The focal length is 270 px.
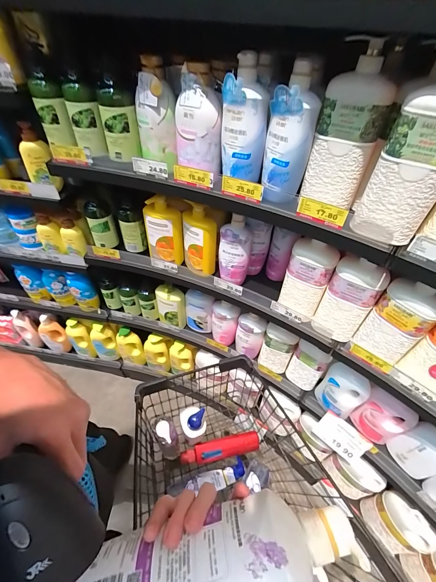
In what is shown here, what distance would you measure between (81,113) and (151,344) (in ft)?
2.776

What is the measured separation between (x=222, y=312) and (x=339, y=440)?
550mm

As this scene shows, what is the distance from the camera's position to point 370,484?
85.0cm

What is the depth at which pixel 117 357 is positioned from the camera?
1319mm

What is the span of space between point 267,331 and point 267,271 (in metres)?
0.190

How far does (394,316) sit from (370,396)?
0.327 m

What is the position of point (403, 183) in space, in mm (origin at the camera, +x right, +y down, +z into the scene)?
(291, -169, 417)

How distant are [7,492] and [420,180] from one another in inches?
22.94

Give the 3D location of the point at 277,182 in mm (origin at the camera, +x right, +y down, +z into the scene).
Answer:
(120, -218, 534)

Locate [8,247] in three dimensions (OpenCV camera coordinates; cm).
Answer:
(-73.3, -15.3, 93.2)

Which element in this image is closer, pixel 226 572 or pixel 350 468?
pixel 226 572

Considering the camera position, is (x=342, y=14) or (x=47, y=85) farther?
(x=47, y=85)

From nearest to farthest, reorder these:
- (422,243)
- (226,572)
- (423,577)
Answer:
(226,572), (422,243), (423,577)

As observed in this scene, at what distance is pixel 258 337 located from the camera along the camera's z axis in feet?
2.936

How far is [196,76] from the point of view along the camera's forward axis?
486mm

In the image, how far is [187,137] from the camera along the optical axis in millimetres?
559

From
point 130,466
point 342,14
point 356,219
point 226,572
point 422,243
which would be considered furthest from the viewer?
point 130,466

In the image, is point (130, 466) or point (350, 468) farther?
point (130, 466)

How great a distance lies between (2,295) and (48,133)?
853 millimetres

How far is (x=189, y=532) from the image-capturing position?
22.0 cm

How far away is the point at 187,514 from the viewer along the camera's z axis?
0.761 ft

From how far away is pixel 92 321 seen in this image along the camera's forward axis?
120.6 centimetres

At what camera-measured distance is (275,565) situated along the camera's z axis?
19.2cm
